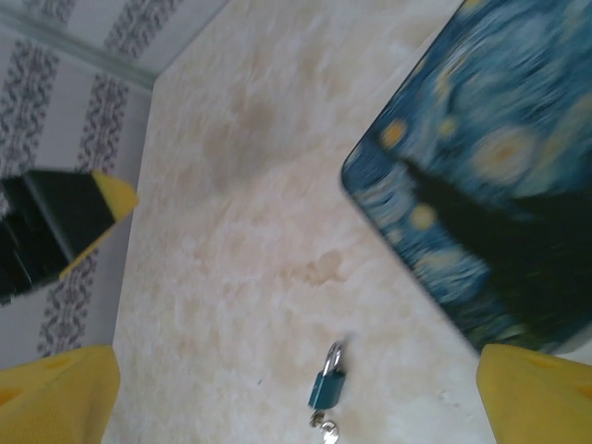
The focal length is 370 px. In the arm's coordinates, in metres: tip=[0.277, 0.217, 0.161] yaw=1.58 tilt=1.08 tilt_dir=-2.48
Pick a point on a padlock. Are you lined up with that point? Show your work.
Padlock: pixel (326, 383)
Spot straight below the gripper: (513, 353)
Gap right in the image ≈ -0.121 m
Gap up in the image ≈ -0.020 m
Image right, in the arm's axes = (cos(yaw), sin(yaw)) = (cos(1.58), sin(1.58)) = (-0.009, 1.000)
Image up, in the arm's axes = (-sin(yaw), cos(yaw)) = (-1.000, -0.009)
Move = gap right * image right + gap up * image up = -0.121 * (-0.009, 1.000) + (-0.020) * (-1.000, -0.009) = (0.021, -0.121) m
Target = tip + move = (0.277, 0.217) + (0.021, -0.121) = (0.298, 0.096) m
Length of the move = sqrt(0.021^2 + (-0.121)^2) = 0.123 m
Lined up (within 0.02 m)? 0.123 >= 0.02, so no
